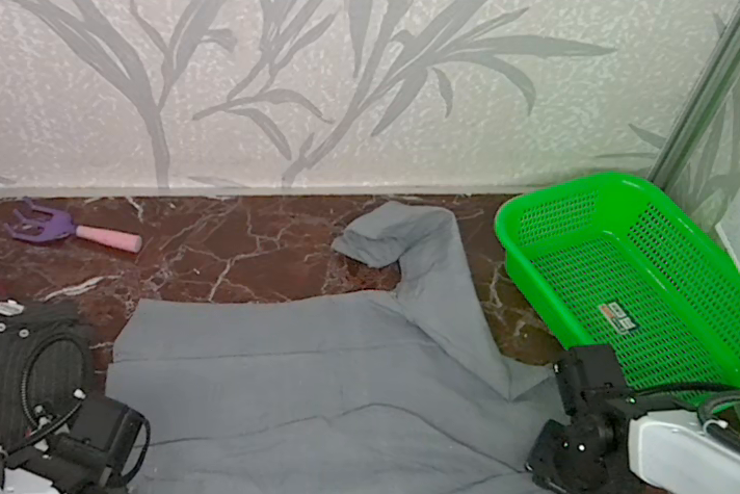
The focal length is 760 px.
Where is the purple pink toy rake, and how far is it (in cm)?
(61, 228), 120.5 cm
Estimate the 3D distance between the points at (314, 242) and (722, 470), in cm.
70.4
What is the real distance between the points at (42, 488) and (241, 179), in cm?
74.2
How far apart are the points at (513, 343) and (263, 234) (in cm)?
40.6
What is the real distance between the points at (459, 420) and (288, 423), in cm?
21.8
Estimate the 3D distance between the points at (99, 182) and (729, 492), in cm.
99.9
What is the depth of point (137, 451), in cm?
78.2
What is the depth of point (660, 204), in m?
1.115
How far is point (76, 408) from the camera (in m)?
0.744
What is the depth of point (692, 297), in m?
1.085
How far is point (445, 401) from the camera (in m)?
1.001
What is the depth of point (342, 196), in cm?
125.7
